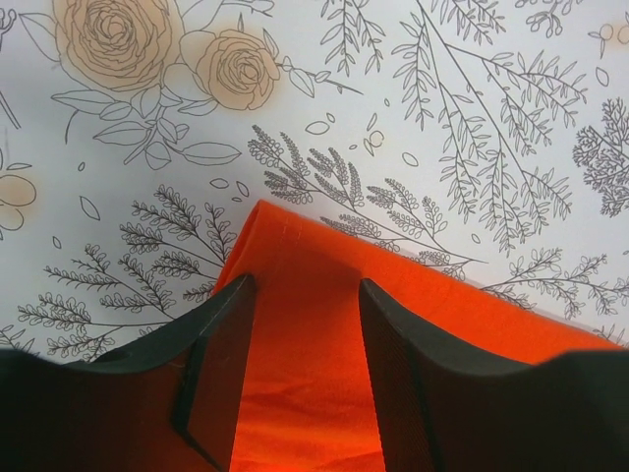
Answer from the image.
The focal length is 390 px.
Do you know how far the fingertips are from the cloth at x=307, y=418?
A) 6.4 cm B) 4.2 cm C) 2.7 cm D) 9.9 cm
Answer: A
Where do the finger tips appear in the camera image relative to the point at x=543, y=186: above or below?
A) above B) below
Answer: B
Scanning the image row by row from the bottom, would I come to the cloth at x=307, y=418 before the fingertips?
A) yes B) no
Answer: A
